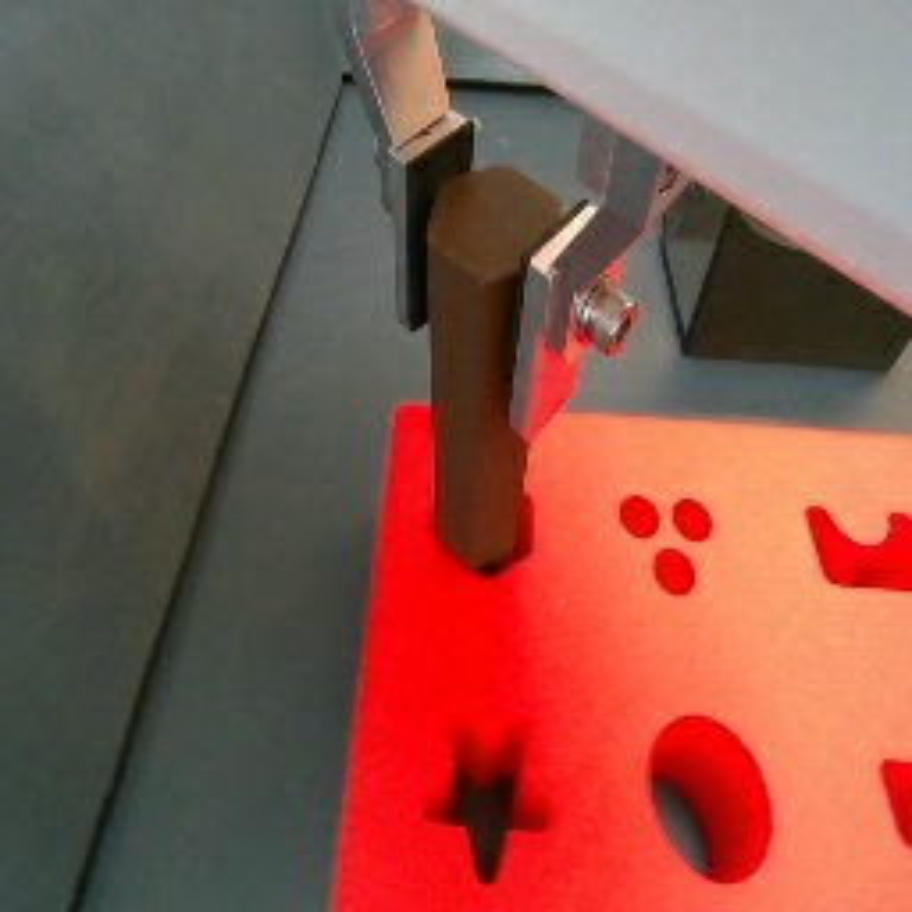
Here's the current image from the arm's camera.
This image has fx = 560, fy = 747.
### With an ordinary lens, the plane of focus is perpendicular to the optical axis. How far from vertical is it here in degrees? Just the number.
51

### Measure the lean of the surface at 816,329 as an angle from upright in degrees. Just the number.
1

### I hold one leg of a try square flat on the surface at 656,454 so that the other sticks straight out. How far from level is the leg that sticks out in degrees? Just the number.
90

